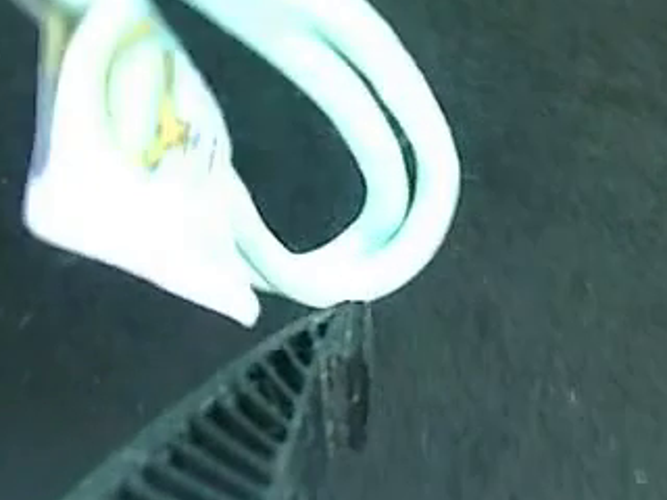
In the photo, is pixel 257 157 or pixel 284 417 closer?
pixel 284 417

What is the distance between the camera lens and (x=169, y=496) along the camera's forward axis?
98 mm

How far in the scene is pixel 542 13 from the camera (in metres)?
0.230

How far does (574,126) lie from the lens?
22.5cm

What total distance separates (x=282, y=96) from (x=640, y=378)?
0.350ft

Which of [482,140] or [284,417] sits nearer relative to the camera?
[284,417]

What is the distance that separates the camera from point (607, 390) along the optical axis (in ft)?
0.700

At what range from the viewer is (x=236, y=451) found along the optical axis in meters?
0.105

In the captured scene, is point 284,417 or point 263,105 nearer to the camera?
point 284,417

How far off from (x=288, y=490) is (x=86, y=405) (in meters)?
0.123

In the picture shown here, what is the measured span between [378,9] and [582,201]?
6.9 cm

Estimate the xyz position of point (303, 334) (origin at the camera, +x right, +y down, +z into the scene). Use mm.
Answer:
(-4, 11, 126)

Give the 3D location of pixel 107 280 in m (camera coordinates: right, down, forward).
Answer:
(-0.051, 0.007, 0.223)

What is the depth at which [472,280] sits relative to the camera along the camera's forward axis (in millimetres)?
219

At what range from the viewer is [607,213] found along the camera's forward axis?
22.0 centimetres

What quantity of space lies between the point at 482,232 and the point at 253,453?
12.6 centimetres

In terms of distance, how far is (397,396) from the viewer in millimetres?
216
